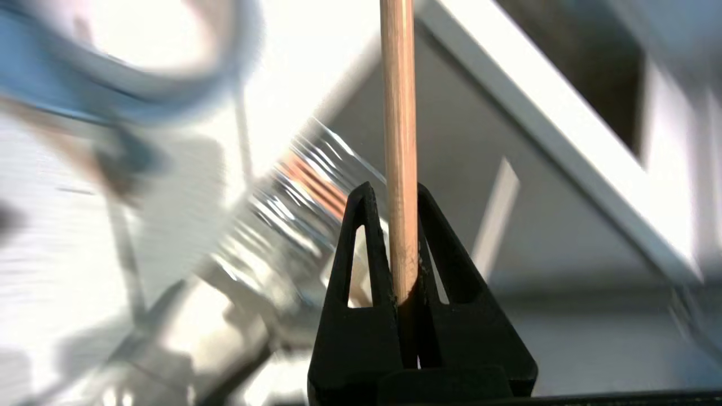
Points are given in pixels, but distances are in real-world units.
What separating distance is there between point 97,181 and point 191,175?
5.6 cm

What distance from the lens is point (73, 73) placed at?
0.242m

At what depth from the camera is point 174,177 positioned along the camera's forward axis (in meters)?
0.256

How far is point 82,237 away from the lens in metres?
0.226

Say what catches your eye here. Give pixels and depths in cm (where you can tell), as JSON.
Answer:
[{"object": "light wooden chopstick", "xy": [398, 113]}, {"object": "chrome pull-out dish rack", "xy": [282, 209]}, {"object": "pale blue plate", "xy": [34, 91], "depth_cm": 23.2}]

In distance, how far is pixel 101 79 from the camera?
24.9 centimetres

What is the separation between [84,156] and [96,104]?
0.037 meters

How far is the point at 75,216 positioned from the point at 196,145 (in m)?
0.086

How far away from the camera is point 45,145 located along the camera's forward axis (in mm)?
232

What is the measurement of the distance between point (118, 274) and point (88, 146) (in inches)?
3.41

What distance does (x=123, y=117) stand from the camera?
250 mm

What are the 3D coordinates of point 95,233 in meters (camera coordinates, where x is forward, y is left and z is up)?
(0.229, 0.166, -0.016)

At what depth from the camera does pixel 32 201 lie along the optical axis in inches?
8.65

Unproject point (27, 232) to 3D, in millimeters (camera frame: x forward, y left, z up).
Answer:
(214, 195, -14)

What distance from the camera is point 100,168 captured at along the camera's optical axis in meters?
0.238
